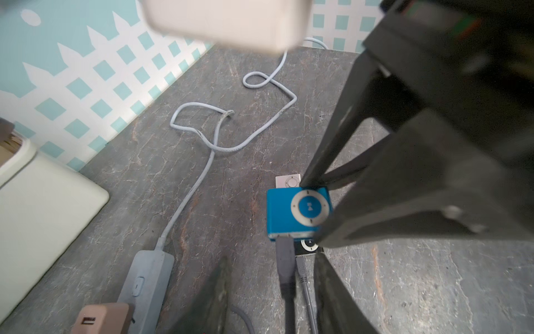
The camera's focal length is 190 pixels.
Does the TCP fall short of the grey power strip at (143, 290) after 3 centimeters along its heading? Yes.
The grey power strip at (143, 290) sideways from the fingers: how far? 15.1 centimeters to the left.
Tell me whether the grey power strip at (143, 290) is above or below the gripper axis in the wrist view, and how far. 14.0 centimeters down.
